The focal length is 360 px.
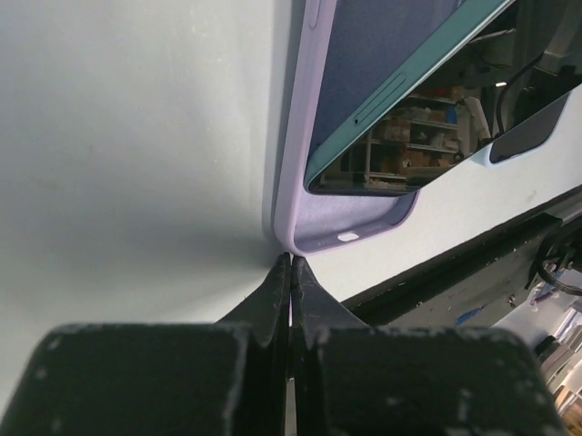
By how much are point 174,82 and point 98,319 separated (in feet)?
0.256

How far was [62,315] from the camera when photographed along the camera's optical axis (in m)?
0.106

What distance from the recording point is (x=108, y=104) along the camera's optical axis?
0.087m

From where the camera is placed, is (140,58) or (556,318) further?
(556,318)

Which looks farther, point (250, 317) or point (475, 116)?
point (475, 116)

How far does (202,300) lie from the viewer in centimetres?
13.6

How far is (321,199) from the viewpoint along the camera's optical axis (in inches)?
5.53

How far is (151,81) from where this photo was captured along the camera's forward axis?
0.294 feet

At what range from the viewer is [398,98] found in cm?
10.9

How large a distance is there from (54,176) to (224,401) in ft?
0.267

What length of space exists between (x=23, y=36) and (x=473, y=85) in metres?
0.120

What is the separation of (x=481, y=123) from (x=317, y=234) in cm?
7.4

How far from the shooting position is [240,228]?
130 millimetres

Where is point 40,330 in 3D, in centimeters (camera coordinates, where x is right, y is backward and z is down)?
(-7.5, -10.4, 3.2)

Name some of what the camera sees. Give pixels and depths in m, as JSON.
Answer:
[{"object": "phone", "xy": [398, 97], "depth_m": 0.109}]

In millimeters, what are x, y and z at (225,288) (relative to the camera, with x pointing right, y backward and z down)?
(-27, -140, 27)

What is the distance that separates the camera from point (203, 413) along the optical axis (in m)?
0.029
